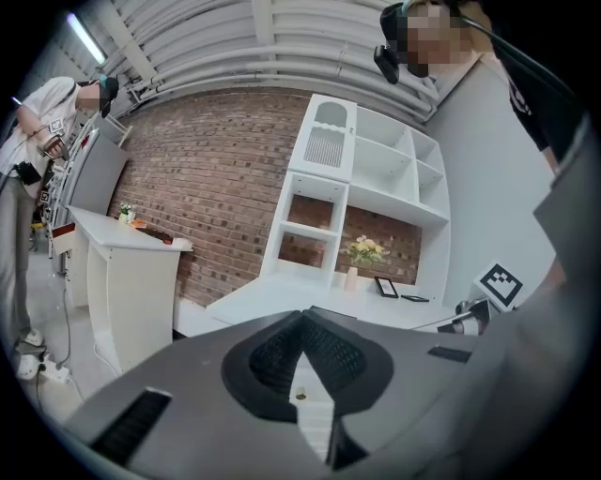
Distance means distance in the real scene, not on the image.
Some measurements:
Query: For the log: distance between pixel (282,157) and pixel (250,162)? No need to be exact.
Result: Somewhere around 9 inches.
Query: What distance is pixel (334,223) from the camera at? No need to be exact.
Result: About 28 inches.
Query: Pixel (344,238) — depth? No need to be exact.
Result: The camera is 35 inches from pixel (344,238).
